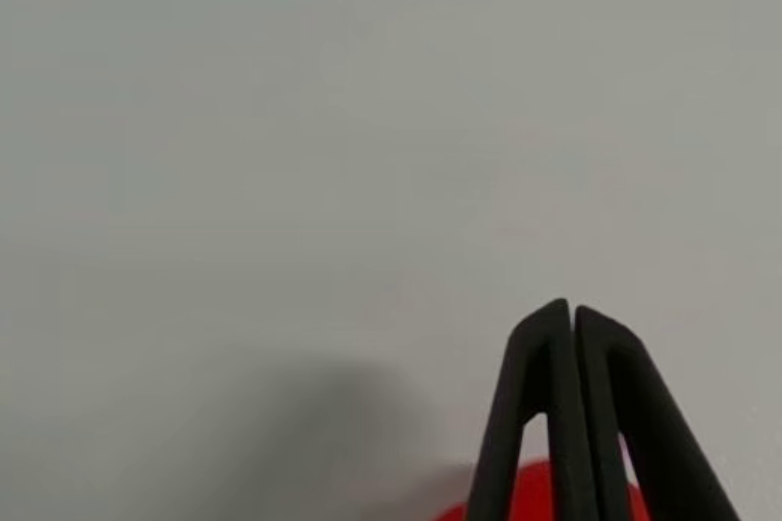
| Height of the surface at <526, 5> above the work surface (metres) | 0.000 |
